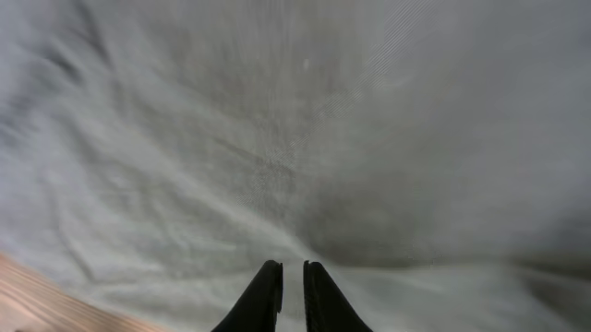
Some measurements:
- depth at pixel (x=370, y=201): 10.2 cm.
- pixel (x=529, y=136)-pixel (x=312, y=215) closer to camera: Pixel (x=529, y=136).
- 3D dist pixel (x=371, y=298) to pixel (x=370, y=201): 4.5 cm.
